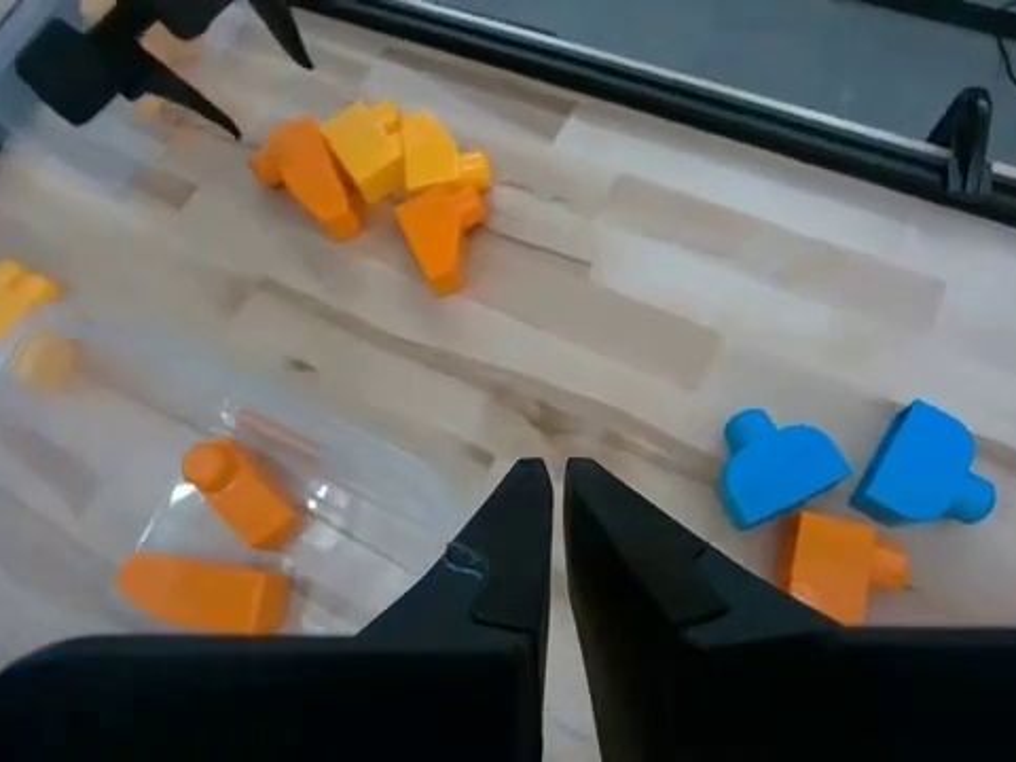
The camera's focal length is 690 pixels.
Operator: Going by the photo, to move the blue block at (786, 462) to where the small yellow block at (1, 295) is, would you go right or left? Format: JSON
Robot: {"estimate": "left"}
Operator: Taking the small yellow block at (1, 295) as reference, does the orange block at (221, 468) lie to the right or left of it in the picture? Format: JSON
Robot: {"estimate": "right"}
Operator: Quick check: is the orange block at (221, 468) narrow enough for fingers that open to 5 cm? Format: JSON
Robot: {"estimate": true}
Operator: With the gripper fingers opening to 10 cm, is the blue block at (786, 462) too wide to fit between them? Format: JSON
Robot: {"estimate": false}
Operator: Relative to the photo, should the blue block at (786, 462) be pushed down or up so it arrives at the small yellow block at (1, 295)? Format: JSON
Robot: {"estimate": "up"}
Operator: Which vertical direction in the frame gets the small yellow block at (1, 295) over to the orange block at (221, 468)? Format: JSON
Robot: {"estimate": "down"}
